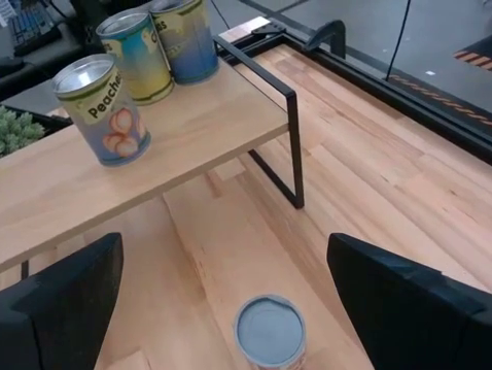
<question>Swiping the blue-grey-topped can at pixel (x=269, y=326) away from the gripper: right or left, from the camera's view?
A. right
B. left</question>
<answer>A.</answer>
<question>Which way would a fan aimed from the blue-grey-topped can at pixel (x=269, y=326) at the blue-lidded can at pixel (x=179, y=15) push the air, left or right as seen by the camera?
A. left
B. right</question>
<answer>A.</answer>
